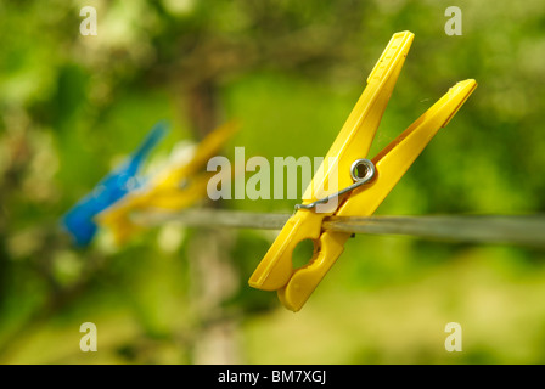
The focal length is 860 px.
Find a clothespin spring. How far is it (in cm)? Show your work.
Pixel: (355, 176)
Edge pixels: (296, 209), (374, 164)
Size in the image = sqrt((374 - 296)^2 + (209 - 164)^2) = 90 px
Real size ≈ 2.3 cm
Distance from the camera = focal length * real size / size in the image = 860 * 2.3 / 90 = 22.0 cm
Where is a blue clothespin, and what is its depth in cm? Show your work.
Pixel: (110, 190)
Edge pixels: (71, 235), (167, 124)
Size in the image = sqrt((167 - 71)^2 + (235 - 124)^2) = 147 px
Real size ≈ 6.7 cm
Distance from the camera = focal length * real size / size in the image = 860 * 6.7 / 147 = 39.2 cm
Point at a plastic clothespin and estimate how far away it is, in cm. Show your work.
Pixel: (352, 178)
Edge pixels: (279, 297), (413, 34)
Size in the image = sqrt((413 - 279)^2 + (297 - 34)^2) = 295 px
Real size ≈ 7.6 cm
Distance from the camera = focal length * real size / size in the image = 860 * 7.6 / 295 = 22.2 cm
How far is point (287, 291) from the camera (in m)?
0.223
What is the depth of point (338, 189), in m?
0.222
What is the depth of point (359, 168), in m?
0.225
